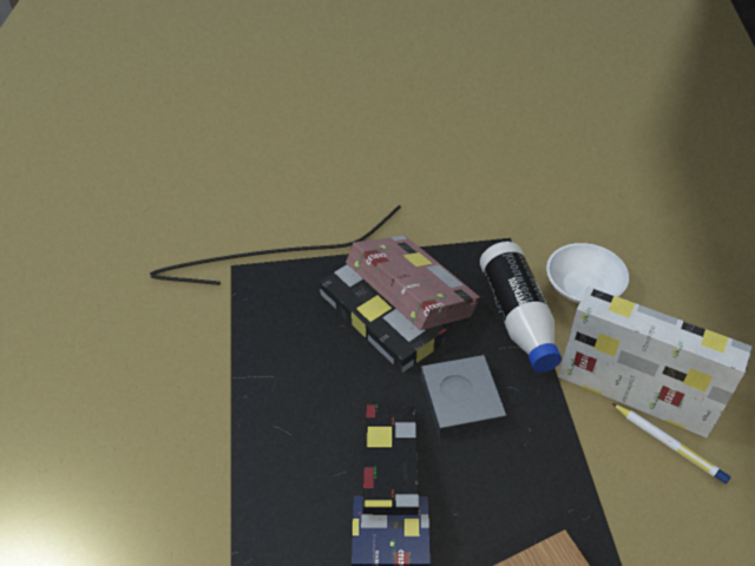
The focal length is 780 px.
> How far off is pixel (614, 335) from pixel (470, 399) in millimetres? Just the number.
147
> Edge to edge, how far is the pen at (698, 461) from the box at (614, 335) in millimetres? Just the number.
6
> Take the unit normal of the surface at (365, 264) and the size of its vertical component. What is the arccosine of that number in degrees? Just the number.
64
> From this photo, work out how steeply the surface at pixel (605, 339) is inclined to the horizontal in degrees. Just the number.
90
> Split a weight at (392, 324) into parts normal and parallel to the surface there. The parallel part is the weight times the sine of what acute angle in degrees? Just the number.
0
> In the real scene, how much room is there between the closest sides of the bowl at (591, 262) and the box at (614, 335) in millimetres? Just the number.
56
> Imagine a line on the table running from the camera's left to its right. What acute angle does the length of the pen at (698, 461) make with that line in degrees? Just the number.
43
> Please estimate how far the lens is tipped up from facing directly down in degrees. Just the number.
42
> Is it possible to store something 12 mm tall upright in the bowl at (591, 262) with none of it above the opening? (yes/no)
Yes
